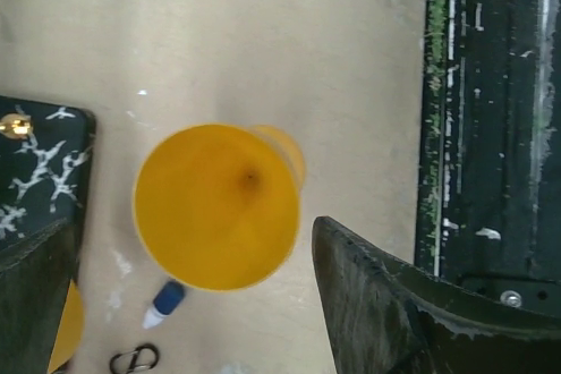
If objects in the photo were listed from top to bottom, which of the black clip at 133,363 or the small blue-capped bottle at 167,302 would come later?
The black clip.
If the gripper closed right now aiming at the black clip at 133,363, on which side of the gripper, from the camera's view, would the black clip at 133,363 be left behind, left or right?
Left.
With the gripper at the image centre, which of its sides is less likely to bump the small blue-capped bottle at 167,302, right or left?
Right.
